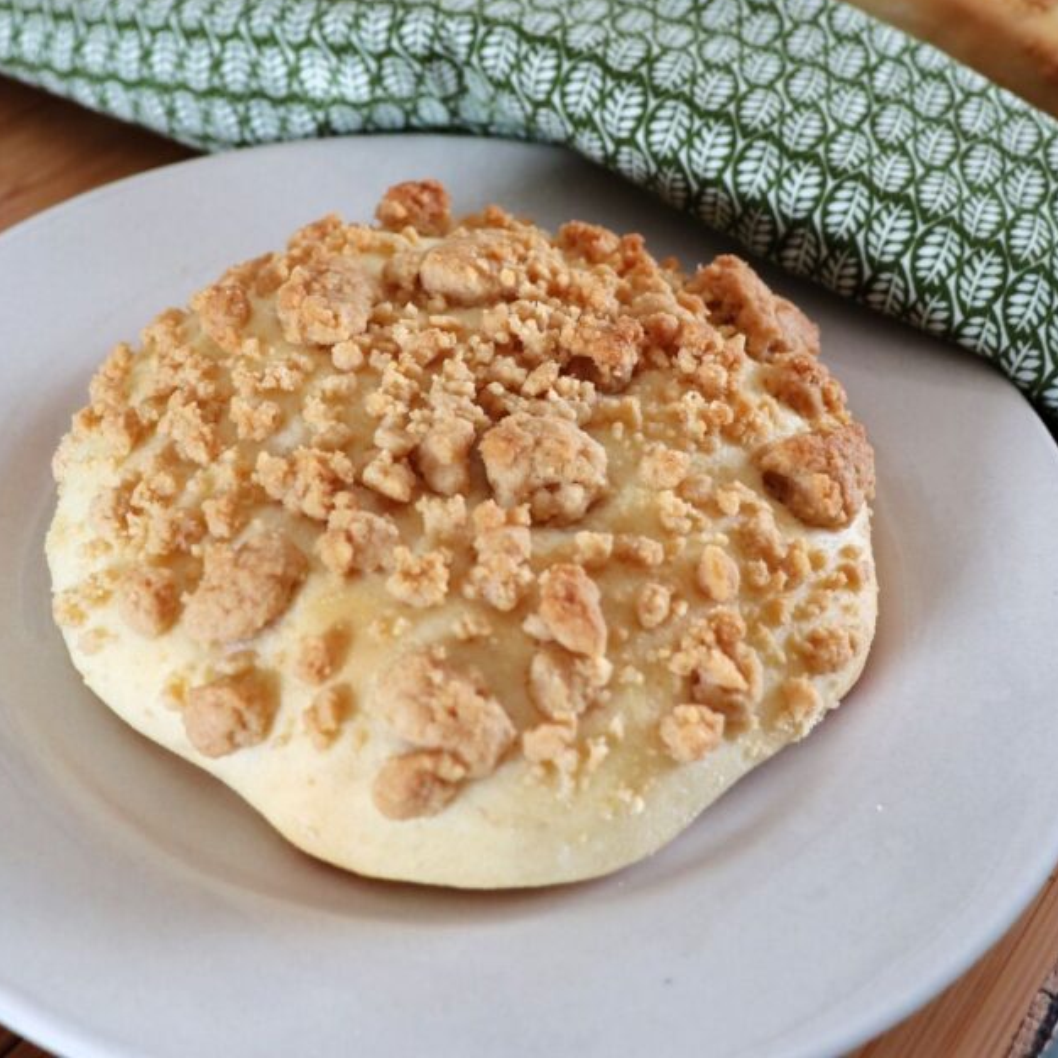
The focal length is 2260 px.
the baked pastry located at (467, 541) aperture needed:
12.0cm
